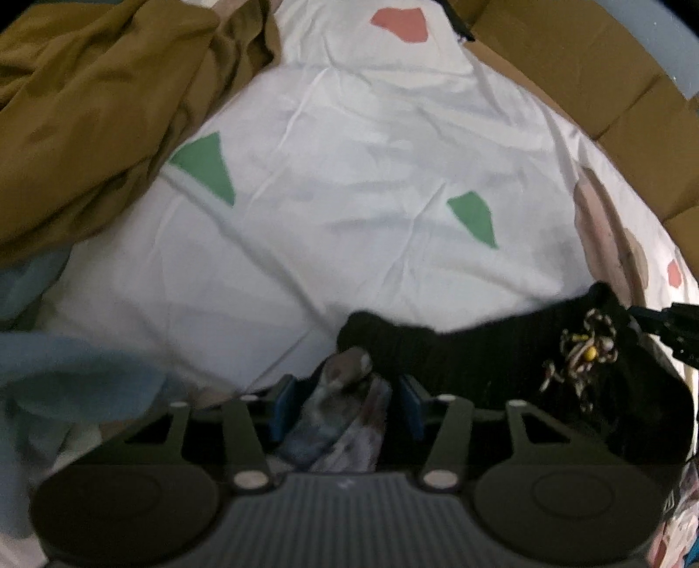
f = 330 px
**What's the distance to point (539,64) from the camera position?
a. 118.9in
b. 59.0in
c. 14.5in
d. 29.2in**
c

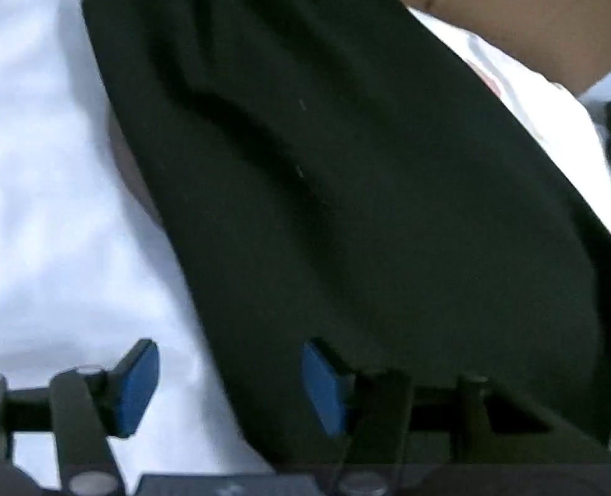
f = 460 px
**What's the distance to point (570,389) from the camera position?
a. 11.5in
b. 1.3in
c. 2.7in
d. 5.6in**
a

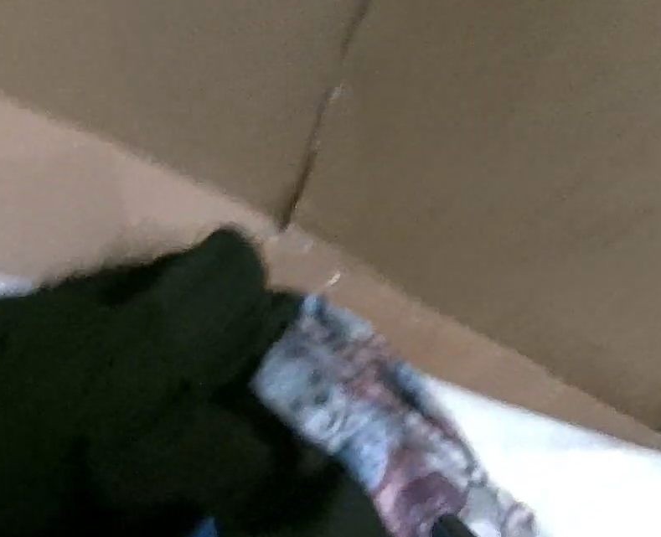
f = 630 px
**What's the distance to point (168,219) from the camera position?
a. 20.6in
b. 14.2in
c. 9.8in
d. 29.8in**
c

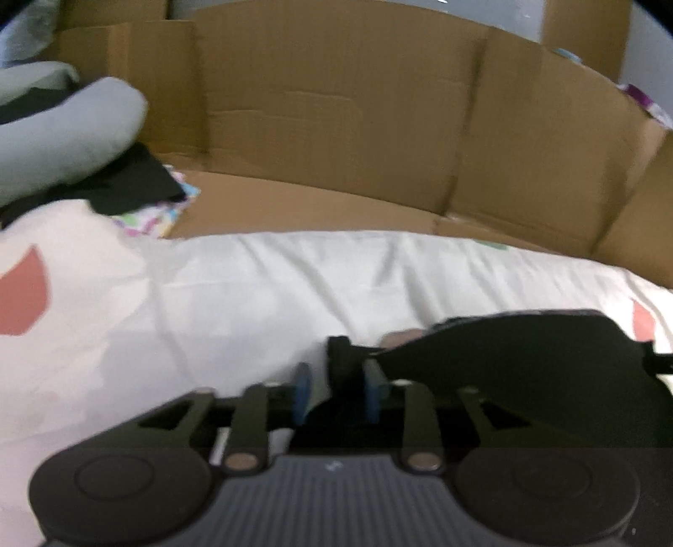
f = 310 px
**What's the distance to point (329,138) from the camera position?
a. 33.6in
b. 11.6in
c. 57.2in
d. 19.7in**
b

